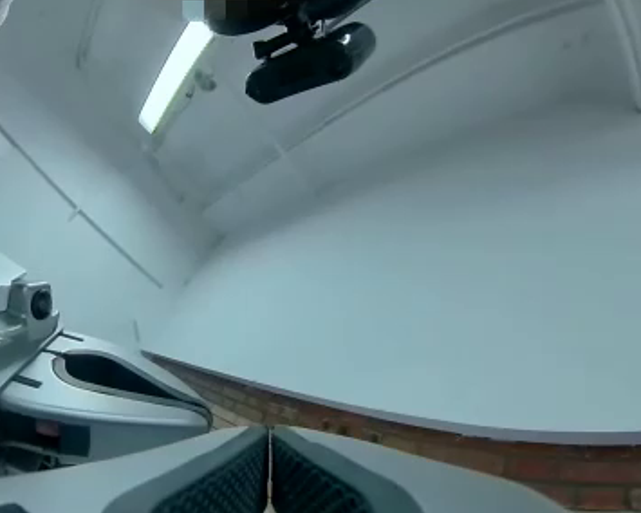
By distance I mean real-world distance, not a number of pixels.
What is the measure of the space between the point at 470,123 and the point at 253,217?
6.874ft

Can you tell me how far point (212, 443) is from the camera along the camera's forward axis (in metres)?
0.08

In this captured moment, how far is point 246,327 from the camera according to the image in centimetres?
140.0

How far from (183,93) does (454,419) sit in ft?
9.15

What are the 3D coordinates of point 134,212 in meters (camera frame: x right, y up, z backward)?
(-1.953, 0.521, -2.489)

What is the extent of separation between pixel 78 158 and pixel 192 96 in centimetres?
141.9

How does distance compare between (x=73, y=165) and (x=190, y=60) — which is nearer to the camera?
(x=190, y=60)

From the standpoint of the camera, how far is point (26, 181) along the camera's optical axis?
1.68m

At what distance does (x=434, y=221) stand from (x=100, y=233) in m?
2.84

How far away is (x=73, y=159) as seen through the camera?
81.02 inches

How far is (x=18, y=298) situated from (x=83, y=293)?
109.31 inches

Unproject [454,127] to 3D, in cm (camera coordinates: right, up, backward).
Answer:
(84.7, 80.7, -161.6)

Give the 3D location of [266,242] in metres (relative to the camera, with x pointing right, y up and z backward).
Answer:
(-0.434, 0.114, -2.181)

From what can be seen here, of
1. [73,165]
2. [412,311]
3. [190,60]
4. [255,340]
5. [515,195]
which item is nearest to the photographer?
[412,311]

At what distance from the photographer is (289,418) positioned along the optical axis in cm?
95.8

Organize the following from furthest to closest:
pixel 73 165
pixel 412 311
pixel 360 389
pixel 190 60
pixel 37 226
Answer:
pixel 73 165, pixel 37 226, pixel 190 60, pixel 412 311, pixel 360 389

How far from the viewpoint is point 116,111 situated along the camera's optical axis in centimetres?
245.1

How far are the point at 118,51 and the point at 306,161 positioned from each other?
2237mm

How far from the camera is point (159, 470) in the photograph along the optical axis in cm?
5.4

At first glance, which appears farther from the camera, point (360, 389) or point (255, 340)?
point (255, 340)

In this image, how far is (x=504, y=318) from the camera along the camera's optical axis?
2.229 feet

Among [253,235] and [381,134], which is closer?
[381,134]

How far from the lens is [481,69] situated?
1.34 metres
